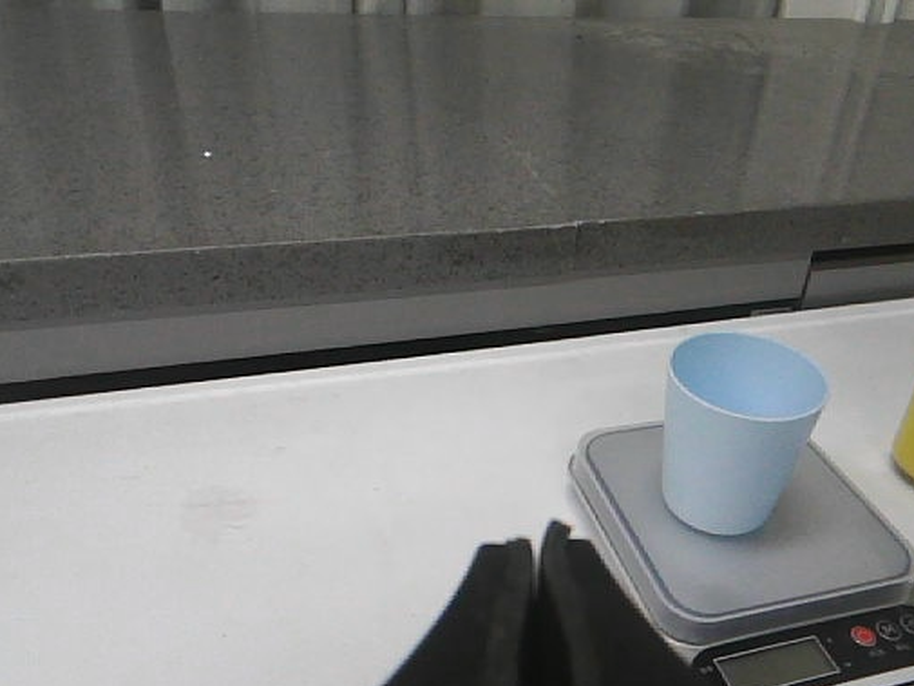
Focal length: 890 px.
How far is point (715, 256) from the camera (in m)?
0.66
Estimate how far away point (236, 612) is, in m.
0.43
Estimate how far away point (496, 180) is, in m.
0.66
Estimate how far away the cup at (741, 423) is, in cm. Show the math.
True span ~ 10.0 cm
Edge pixels: (728, 535), (753, 336)
Span in pixels = sqrt((753 - 728)**2 + (535 - 336)**2) = 201 px
Distance from the camera = focal length * true span / span in pixels = 890 * 10.0 / 201 = 44.3 cm
